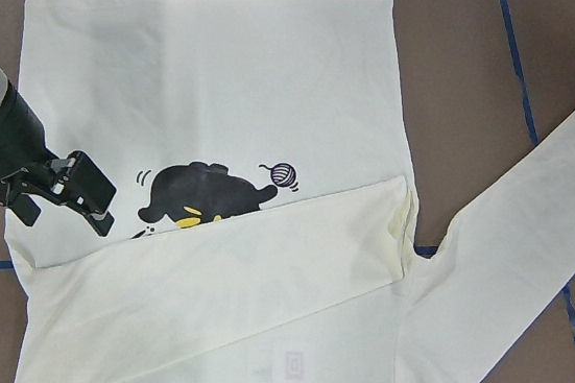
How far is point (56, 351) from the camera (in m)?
0.766
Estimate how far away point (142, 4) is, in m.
0.961
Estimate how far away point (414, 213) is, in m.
0.860
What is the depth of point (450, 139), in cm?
91.7
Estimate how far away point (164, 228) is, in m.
0.843
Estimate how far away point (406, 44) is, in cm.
97.0
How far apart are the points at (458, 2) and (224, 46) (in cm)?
33.5
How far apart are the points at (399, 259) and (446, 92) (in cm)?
25.1
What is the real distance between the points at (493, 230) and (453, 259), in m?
0.065
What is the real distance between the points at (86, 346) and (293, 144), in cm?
33.9
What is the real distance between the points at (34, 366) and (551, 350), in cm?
56.5
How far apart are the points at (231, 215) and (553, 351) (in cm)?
39.7
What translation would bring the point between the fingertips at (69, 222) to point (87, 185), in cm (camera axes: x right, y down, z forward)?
4.1, -4.0, -9.1
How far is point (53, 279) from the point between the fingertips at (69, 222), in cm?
12.0
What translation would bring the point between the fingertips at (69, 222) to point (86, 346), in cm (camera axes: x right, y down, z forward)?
0.0, 14.0, 6.4
